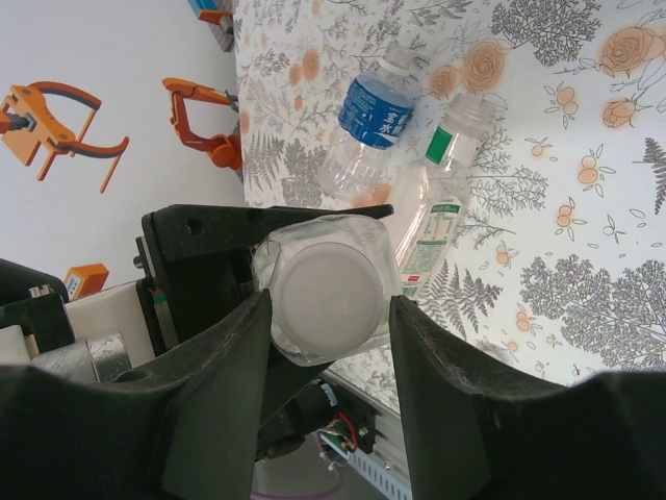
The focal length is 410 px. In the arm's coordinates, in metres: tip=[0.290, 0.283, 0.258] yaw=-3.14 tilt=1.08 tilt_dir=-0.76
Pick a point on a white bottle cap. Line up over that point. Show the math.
White bottle cap: at (329, 304)
Going straight down, the gripper lands at: (609, 233)
Offset right in the picture ≈ 0.025 m (as if seen from straight overhead; perspective puts the point's pixel left of the landing spot)
Offset up in the picture ≈ 0.010 m (as if seen from straight overhead; perspective puts the point's pixel below the landing spot)
Picture right, in the arm's axes = (cos(yaw), sin(yaw)) = (cos(-3.14), sin(-3.14)) = (-1.000, -0.002)
Picture up, in the arm's axes = (-sin(yaw), cos(yaw)) = (0.002, -1.000)
Move = offset right * picture right + offset up * picture up = 0.025 * (-1.000, -0.002) + 0.010 * (0.002, -1.000) = (-0.025, -0.010) m
Target = tip + move = (0.290, 0.283) + (-0.025, -0.010) = (0.265, 0.273) m
Length of the move = sqrt((-0.025)^2 + (-0.010)^2) = 0.027 m
Lined up before moving (within 0.02 m)? 0.027 >= 0.02, so no
